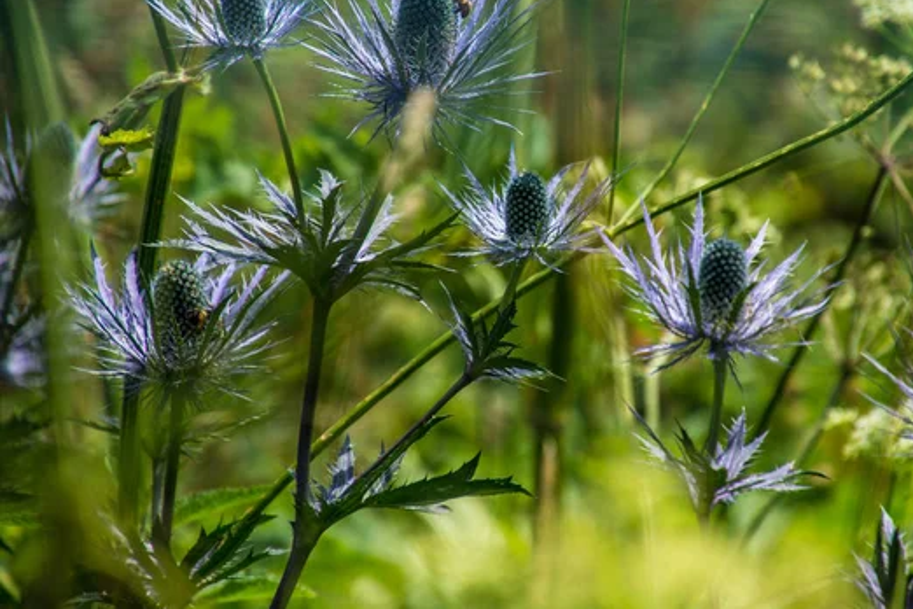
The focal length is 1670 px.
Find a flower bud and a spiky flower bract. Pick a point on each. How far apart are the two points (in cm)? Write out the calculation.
Flower bud: pixel (425, 27), depth: about 57.5 cm
Spiky flower bract: pixel (315, 244), depth: about 56.2 cm
Gap across the image: about 8.3 cm
Depth gap = 57.5 - 56.2 = 1.3 cm
Distance = sqrt(gap across the image^2 + depth gap^2) = sqrt(8.3^2 + 1.3^2) = 8.4 cm
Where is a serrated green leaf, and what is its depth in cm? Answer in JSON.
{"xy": [445, 489], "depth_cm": 57.1}
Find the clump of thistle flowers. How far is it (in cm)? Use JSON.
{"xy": [427, 44], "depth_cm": 57.8}
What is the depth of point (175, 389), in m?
0.593
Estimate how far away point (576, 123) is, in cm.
71.5
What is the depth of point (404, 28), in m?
0.580
